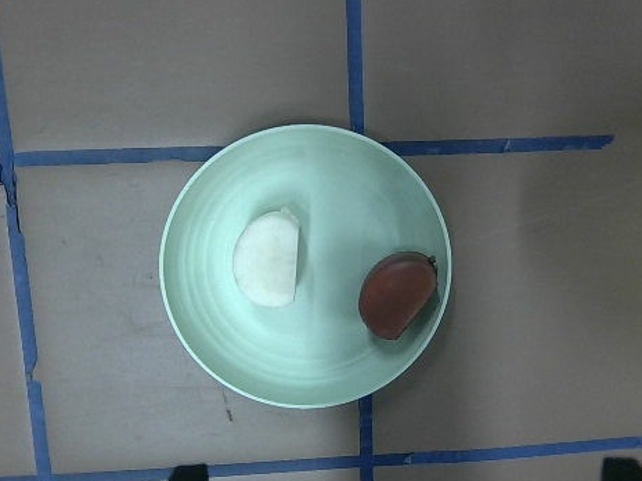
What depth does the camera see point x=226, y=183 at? About 0.444 metres.
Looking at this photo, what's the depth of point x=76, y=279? About 0.460 metres.
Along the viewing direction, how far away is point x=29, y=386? About 0.472 metres.
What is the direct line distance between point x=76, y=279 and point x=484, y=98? About 0.314 metres.
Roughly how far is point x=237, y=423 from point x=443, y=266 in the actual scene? About 0.194 metres.
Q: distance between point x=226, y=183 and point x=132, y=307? About 0.114 metres.
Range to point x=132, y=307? About 0.465 metres.
